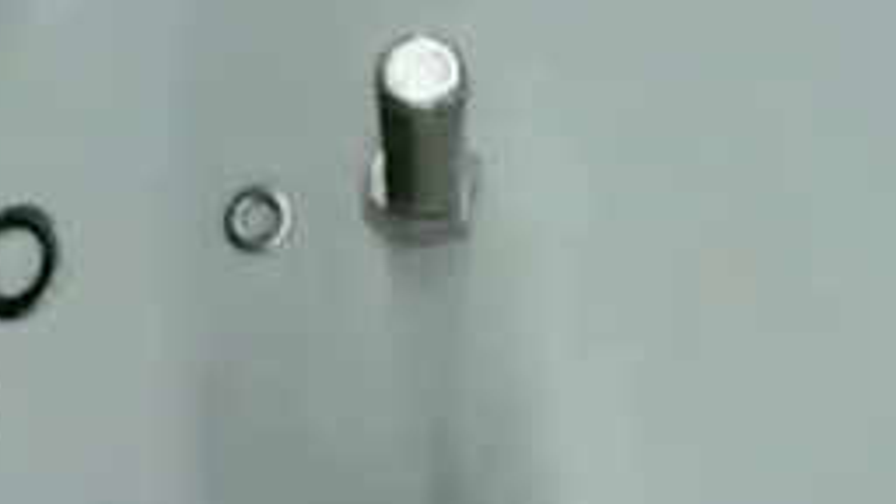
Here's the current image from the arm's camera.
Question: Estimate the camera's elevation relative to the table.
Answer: 7.7 in

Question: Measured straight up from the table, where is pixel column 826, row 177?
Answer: 0.0 in

